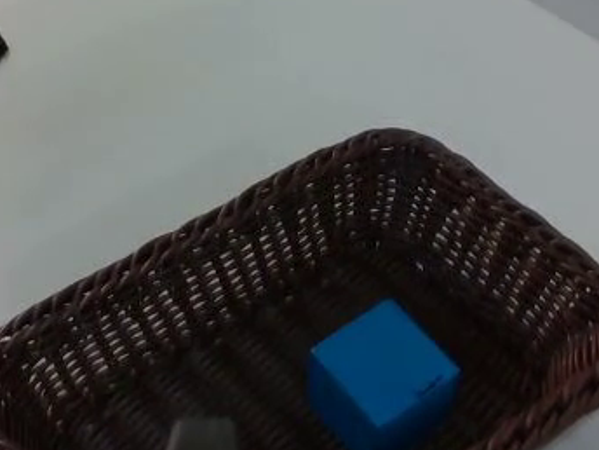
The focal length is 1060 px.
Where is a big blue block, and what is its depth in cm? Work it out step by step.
Pixel: (383, 386)
Edge pixels: (335, 333), (427, 435)
Apparent size = sqrt((427 - 335)**2 + (435 - 333)**2) = 137 px
Physical size ~ 6.8 cm
Distance = focal length * physical size / apparent size = 1060 * 6.8 / 137 = 52.6 cm
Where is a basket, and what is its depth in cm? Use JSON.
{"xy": [202, 325], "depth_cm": 57.5}
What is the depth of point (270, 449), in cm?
52.9
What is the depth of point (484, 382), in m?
0.55
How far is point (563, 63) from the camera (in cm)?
73.2
